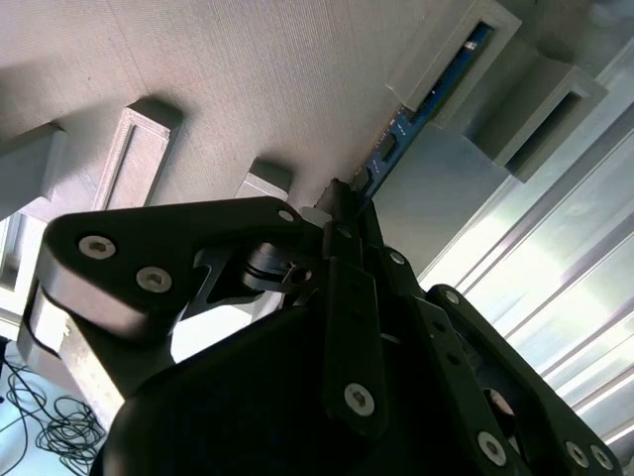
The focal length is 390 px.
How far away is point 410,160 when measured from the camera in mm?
153

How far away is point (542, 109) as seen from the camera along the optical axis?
0.390 feet

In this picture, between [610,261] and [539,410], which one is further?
[610,261]

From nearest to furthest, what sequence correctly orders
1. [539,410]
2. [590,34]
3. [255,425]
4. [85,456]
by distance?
[255,425] < [539,410] < [590,34] < [85,456]

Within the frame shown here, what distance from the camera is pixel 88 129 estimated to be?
15.0 cm

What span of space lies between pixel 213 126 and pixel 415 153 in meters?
0.08

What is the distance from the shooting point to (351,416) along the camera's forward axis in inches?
2.48

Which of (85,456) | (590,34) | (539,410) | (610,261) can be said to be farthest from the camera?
(85,456)

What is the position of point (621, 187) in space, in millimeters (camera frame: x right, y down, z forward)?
(128, -20, 163)

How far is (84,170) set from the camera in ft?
0.52

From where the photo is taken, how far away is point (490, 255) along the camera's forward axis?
18.2 cm

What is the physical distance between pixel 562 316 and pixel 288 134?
16.7 cm

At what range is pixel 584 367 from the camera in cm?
21.8

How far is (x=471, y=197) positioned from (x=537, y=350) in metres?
0.11

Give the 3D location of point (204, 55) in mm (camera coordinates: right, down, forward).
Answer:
(-38, -62, 135)

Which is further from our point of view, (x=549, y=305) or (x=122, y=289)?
(x=549, y=305)

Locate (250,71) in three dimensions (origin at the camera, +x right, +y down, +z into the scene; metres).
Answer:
(-0.023, -0.057, 0.137)

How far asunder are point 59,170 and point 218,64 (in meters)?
0.08

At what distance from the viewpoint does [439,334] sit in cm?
9.1

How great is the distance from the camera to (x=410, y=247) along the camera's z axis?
0.569 ft

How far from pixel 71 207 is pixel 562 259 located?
0.729ft

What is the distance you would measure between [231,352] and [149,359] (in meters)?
0.01
